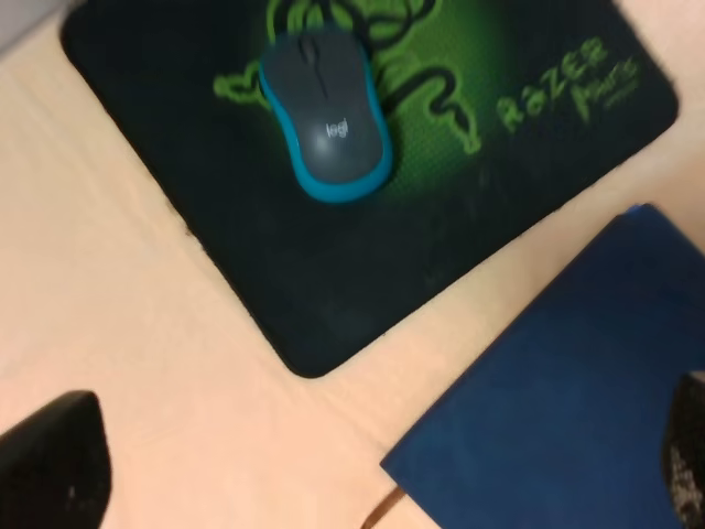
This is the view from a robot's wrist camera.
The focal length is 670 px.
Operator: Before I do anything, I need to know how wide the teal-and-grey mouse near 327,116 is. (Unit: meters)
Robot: About 0.052 meters
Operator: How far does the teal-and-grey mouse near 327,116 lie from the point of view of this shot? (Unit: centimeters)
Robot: About 34.3 centimeters
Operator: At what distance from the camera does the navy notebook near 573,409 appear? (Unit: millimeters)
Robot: About 372 millimeters
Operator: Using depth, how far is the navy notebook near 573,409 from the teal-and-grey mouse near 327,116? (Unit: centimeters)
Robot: About 20.8 centimeters
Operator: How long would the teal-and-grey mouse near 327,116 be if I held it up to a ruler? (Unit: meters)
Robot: About 0.091 meters
